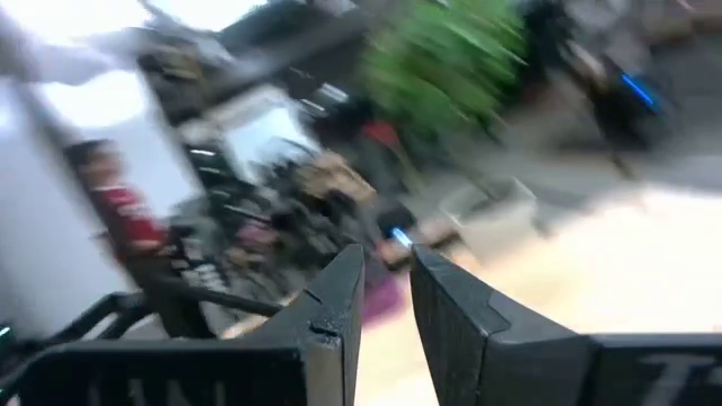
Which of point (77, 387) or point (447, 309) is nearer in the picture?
point (77, 387)

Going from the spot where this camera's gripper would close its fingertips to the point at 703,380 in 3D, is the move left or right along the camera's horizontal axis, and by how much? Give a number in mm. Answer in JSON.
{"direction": "right", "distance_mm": 24}

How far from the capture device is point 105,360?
0.112ft

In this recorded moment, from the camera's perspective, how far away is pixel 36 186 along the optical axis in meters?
2.19

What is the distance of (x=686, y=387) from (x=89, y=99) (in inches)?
109.45

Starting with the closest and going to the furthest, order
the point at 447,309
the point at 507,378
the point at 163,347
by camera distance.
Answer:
the point at 163,347, the point at 507,378, the point at 447,309

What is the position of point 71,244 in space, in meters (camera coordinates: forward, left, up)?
(2.250, 1.776, -0.253)

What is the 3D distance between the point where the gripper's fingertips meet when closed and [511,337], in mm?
52

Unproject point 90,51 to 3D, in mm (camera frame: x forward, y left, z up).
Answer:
(2142, 1579, 891)

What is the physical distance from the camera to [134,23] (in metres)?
2.16

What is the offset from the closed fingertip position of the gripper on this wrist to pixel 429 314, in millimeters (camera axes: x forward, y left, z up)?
(-20, -6, -8)

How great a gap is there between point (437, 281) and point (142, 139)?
257.5cm

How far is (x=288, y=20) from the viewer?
89.58 inches

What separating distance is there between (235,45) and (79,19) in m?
0.87

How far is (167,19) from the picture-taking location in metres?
2.19

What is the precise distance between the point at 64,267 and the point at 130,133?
3.041 ft

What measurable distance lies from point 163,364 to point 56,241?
2877mm

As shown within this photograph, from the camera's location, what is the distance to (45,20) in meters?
2.06

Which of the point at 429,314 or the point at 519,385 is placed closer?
the point at 519,385

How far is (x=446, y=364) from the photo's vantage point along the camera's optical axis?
0.08 metres

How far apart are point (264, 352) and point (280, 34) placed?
8.287 feet

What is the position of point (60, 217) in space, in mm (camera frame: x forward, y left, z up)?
(2226, 1827, -85)

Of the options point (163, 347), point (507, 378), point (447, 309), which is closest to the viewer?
point (163, 347)

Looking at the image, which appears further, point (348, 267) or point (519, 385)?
point (348, 267)

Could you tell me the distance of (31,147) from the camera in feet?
7.09

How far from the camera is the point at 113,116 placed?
221.9 centimetres
